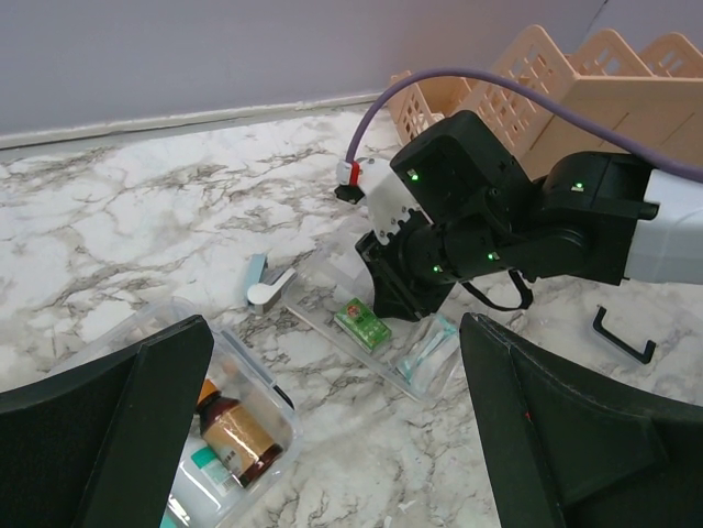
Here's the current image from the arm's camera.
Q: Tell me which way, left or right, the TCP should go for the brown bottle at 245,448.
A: Left
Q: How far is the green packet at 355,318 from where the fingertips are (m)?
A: 0.336 meters
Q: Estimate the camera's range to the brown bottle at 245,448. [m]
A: 0.364 meters
